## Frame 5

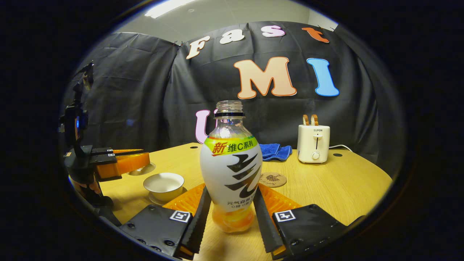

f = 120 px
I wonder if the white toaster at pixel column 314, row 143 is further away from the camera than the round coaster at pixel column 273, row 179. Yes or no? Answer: yes
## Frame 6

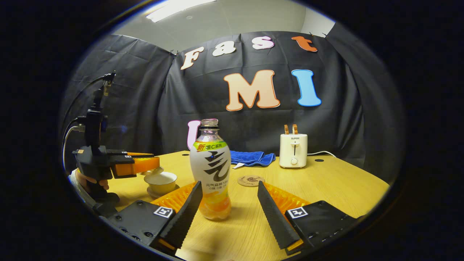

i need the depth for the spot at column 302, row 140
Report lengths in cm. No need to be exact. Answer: approximately 43 cm
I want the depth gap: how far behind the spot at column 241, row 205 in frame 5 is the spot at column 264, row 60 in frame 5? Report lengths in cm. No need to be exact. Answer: approximately 54 cm
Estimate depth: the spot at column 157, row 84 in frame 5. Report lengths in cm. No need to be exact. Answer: approximately 88 cm
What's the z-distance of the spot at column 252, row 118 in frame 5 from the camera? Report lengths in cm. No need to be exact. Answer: approximately 76 cm
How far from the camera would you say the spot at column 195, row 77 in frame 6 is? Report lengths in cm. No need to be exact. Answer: approximately 96 cm
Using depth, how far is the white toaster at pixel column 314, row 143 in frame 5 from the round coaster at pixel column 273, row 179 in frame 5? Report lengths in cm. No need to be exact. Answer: approximately 24 cm
